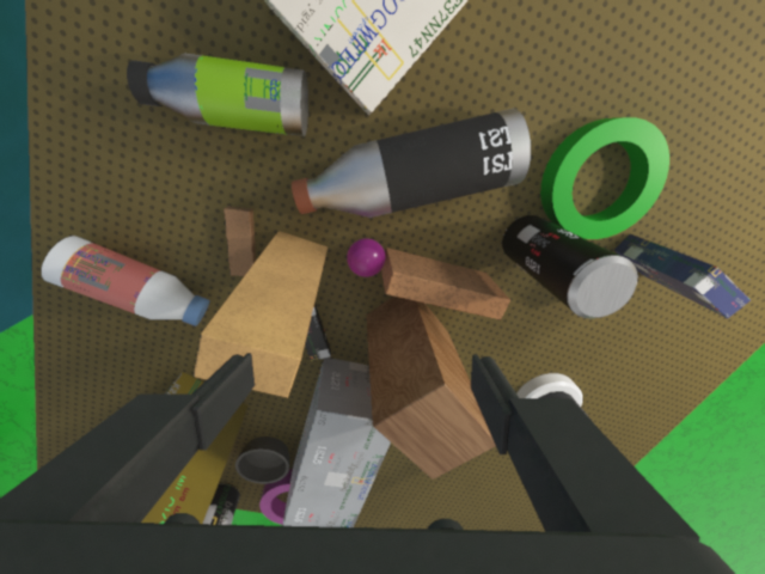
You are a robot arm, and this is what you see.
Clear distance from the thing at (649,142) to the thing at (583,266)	0.2 inches
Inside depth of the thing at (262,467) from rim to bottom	0.8 inches
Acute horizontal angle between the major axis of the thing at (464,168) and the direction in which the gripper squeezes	11 deg
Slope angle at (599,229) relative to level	0 deg
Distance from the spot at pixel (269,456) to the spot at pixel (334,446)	7.0 inches
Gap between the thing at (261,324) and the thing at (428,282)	2.4 inches
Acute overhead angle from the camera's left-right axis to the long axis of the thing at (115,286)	30 deg
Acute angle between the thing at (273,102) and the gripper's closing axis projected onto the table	7 deg
